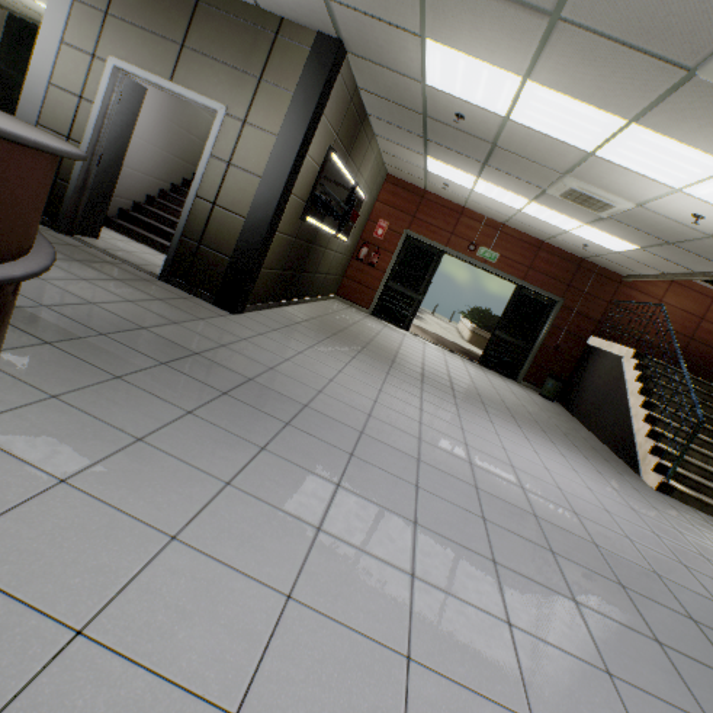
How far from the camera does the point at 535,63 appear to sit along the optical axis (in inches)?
149

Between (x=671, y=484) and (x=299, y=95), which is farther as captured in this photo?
(x=671, y=484)

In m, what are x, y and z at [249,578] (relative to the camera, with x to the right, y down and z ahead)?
(-0.41, 0.84, 1.81)

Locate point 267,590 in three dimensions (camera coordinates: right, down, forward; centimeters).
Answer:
(-33, 88, 179)

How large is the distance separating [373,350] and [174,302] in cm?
323

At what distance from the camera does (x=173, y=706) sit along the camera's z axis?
4.19ft

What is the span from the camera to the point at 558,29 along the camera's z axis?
3214 mm

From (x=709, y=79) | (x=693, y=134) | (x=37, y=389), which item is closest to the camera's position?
(x=37, y=389)

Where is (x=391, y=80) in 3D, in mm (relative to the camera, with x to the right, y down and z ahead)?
(419, -3296, 5432)

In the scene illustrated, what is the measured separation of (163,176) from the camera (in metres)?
8.45

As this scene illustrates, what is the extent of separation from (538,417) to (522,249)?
4702 millimetres

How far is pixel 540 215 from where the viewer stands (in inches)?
336

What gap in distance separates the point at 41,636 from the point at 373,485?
193cm

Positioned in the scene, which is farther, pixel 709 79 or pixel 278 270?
pixel 278 270

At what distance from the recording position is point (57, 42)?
544 cm

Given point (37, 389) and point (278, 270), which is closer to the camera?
point (37, 389)

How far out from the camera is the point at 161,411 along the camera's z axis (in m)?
2.72

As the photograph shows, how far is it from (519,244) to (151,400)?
32.6 feet

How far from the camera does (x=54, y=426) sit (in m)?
2.18

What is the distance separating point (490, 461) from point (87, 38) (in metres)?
6.56

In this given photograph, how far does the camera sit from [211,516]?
2.05m

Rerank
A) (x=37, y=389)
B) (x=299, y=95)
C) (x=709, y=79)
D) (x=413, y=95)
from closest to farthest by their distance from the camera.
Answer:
(x=37, y=389) < (x=709, y=79) < (x=299, y=95) < (x=413, y=95)

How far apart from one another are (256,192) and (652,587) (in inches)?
206
